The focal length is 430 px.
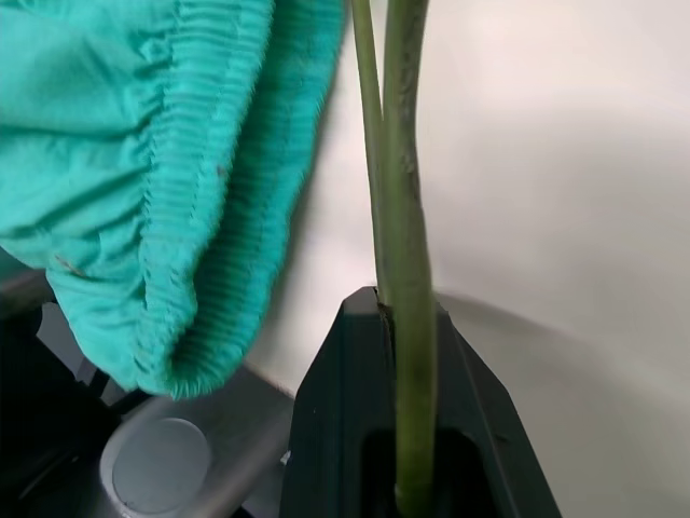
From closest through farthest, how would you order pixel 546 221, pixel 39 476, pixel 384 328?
pixel 384 328 < pixel 546 221 < pixel 39 476

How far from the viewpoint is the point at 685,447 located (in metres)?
0.091

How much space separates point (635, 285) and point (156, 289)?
4.39 inches

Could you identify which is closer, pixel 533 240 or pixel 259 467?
pixel 533 240

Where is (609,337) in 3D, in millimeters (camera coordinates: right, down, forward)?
(61, 18, 96)

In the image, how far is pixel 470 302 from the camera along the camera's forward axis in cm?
10.6

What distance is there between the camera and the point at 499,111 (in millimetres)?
102

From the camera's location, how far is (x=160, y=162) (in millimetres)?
101

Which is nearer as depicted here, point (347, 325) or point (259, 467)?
point (347, 325)

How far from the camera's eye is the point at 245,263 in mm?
114

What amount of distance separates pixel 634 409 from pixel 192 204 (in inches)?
4.39

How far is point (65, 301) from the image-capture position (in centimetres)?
11.7

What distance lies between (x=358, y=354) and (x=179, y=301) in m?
0.054

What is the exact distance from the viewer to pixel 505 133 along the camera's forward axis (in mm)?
102

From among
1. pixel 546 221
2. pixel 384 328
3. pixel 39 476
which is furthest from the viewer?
pixel 39 476

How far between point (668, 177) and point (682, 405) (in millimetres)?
50

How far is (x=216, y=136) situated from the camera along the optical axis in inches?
3.92

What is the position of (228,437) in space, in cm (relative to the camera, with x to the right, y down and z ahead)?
(-7.5, 12.1, 28.5)

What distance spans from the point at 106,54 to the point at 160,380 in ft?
0.264

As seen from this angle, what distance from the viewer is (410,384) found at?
0.063 m

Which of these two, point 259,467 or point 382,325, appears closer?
point 382,325

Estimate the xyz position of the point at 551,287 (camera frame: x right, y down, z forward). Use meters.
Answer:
(0.050, 0.007, 0.099)

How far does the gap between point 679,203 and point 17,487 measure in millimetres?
362
